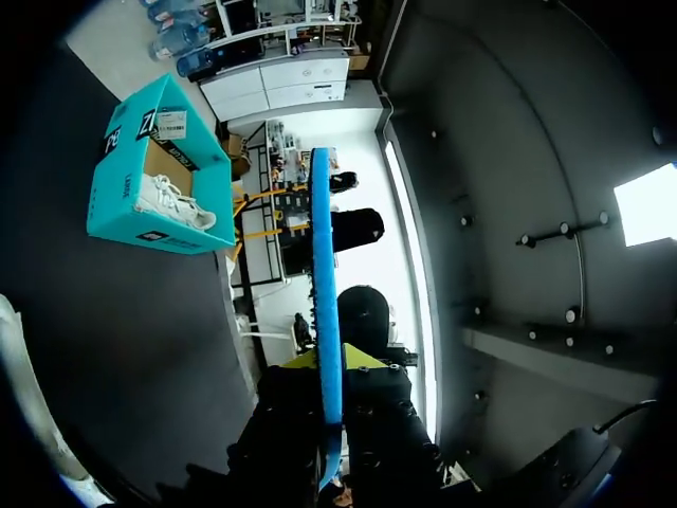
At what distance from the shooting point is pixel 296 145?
3.305m

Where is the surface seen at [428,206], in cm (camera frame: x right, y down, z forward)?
(137.4, -77.9, 305.9)

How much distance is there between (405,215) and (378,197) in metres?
0.583

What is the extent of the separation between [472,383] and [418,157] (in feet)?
12.509

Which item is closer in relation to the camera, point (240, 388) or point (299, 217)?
point (240, 388)

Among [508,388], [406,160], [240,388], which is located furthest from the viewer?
[406,160]

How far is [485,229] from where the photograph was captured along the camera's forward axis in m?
2.420

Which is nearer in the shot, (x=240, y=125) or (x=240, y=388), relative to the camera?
(x=240, y=388)

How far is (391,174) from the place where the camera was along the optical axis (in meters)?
3.340

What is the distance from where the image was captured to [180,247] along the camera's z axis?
0.449 m

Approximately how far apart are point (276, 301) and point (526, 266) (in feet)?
10.527

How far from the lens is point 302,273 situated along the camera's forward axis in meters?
2.700

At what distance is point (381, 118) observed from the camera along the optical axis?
316.5 cm

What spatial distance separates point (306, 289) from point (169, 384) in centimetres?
277.7

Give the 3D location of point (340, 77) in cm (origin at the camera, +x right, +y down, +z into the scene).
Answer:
(4.9, -241.3, 224.8)

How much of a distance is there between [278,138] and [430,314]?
3369 millimetres

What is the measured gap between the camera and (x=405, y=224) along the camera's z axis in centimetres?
319.0

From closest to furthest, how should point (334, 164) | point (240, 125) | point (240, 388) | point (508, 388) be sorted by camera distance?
1. point (240, 388)
2. point (508, 388)
3. point (240, 125)
4. point (334, 164)

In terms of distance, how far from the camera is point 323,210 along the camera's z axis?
3.00 inches

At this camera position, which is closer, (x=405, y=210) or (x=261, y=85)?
(x=261, y=85)

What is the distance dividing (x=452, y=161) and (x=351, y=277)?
2.321 metres

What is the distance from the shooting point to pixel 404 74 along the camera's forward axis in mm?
2484

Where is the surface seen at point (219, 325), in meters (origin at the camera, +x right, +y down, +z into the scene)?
(-0.411, 0.232, 0.686)
